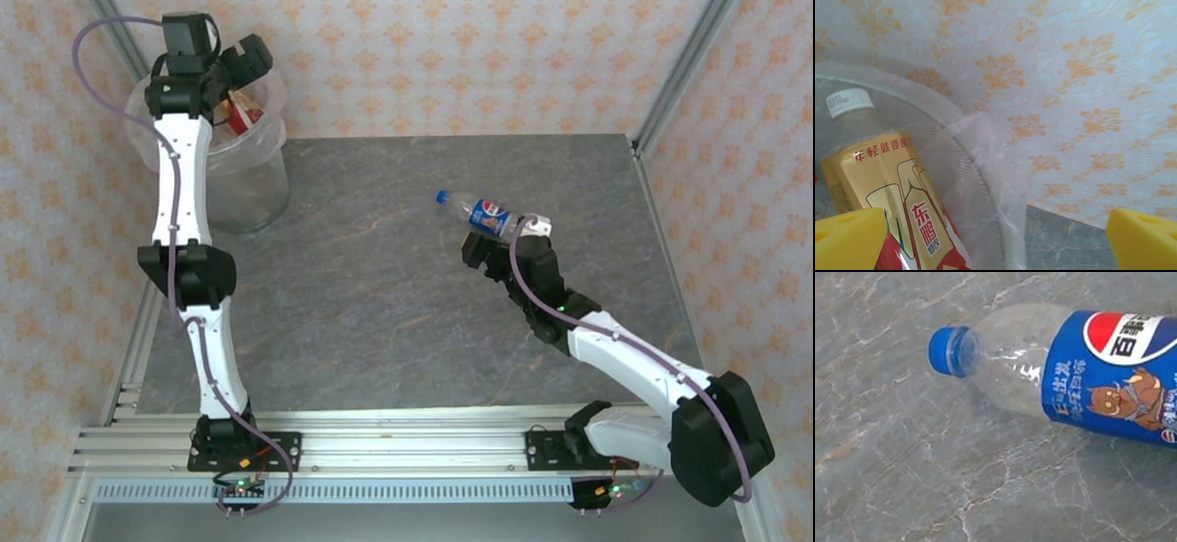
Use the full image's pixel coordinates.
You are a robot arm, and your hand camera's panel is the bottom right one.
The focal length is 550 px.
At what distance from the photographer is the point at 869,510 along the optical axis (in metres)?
0.340

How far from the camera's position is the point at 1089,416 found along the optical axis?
267 mm

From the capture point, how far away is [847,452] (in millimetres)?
378

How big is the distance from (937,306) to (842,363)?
0.090m

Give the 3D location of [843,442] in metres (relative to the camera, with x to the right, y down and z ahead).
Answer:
(-0.109, 0.025, 0.387)

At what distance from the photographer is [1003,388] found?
11.73 inches

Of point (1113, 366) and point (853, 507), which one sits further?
point (853, 507)

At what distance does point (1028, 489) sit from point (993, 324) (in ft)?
0.305

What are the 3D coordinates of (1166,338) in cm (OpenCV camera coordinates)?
(7.6, -3.0, 24.8)

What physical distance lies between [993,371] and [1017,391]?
0.069 ft

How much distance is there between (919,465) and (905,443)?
2.4 cm

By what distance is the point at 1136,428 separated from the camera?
25.3 centimetres

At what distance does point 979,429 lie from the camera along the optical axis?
13.35 inches

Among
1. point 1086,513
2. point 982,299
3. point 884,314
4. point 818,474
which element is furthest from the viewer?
point 884,314

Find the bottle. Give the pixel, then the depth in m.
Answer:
(1138,381), 0.247 m

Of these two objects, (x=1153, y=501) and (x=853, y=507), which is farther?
(x=853, y=507)

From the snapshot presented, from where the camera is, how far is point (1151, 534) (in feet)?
0.847

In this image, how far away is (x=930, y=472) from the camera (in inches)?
13.22
